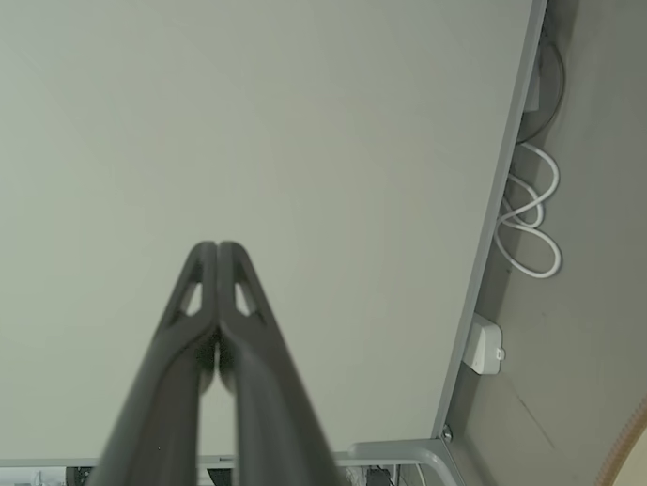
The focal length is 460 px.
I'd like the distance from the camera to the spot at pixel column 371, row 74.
Its depth is about 64.3 centimeters.

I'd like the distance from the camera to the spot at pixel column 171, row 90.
Its depth is about 58.8 centimeters.

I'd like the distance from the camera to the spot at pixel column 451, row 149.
Its depth is about 72.2 centimeters.

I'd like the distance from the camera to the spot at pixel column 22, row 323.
Its depth is about 68.8 centimeters.

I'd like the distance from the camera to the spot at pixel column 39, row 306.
Its depth is about 68.1 centimeters.

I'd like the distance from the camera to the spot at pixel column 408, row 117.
Its depth is about 68.5 centimeters.

